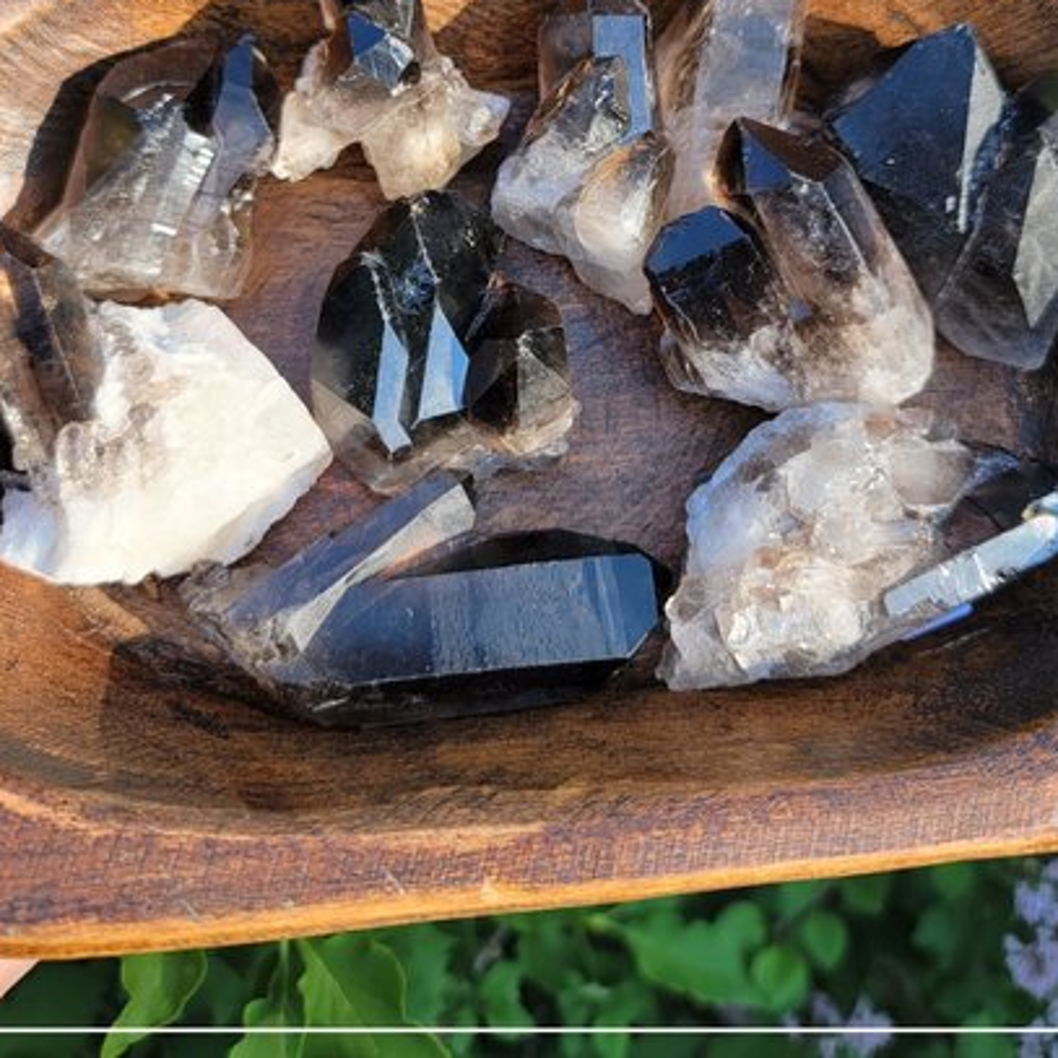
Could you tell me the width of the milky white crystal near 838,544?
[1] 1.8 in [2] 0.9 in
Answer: 1
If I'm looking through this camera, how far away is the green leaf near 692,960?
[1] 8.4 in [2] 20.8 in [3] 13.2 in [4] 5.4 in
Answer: 3
